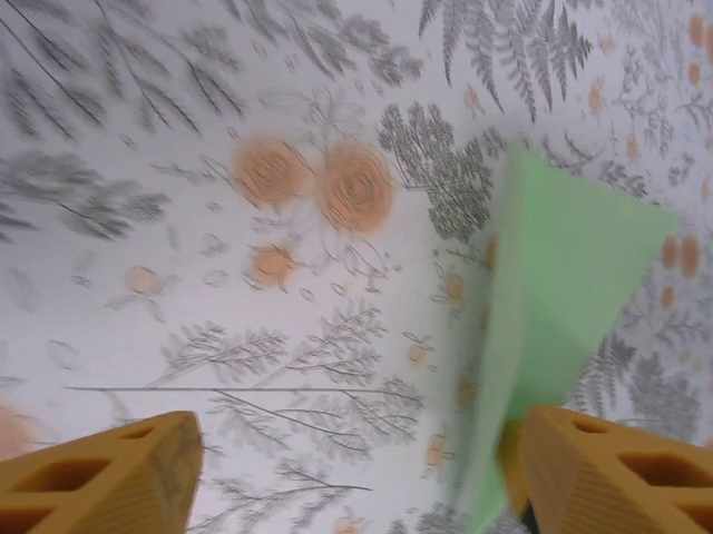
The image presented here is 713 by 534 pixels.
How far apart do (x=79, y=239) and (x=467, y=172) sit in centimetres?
18.6

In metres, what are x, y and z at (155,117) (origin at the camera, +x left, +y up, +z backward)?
(0.071, 0.054, -0.157)

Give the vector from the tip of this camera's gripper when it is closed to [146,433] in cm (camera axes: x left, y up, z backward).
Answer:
(4.0, 0.4, 1.3)

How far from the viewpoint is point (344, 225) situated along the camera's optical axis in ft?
0.655

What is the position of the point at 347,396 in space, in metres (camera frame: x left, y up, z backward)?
(0.002, -0.060, -0.203)

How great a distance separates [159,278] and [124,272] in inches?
0.47

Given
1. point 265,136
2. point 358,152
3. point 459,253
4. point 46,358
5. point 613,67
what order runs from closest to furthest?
point 46,358 < point 265,136 < point 358,152 < point 459,253 < point 613,67

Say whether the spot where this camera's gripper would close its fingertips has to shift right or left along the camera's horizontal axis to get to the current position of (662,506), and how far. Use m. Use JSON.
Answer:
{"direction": "right", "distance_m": 0.038}

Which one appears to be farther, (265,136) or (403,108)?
(403,108)

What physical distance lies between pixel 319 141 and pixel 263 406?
0.115 meters

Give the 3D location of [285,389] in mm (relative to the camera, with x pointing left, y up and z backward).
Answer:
(28, -52, -186)

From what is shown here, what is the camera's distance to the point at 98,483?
2.51 inches

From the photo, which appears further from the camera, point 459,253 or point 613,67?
point 613,67

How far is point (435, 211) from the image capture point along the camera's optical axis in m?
0.228

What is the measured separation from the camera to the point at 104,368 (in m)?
0.150

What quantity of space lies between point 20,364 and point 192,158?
0.291 feet

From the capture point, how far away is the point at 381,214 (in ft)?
0.689

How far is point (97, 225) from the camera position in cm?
14.8

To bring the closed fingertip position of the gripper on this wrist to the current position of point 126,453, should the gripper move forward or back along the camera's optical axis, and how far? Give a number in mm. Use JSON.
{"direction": "back", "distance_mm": 21}

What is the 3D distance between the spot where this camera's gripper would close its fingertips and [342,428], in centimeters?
11.6

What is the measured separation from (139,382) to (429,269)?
142mm

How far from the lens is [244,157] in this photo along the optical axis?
6.86 inches

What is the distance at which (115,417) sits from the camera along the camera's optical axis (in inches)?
6.00

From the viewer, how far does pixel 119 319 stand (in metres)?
0.152

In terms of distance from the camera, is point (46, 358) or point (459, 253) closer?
point (46, 358)

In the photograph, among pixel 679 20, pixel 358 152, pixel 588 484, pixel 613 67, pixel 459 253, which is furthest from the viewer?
pixel 679 20

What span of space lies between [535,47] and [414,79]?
0.105 meters
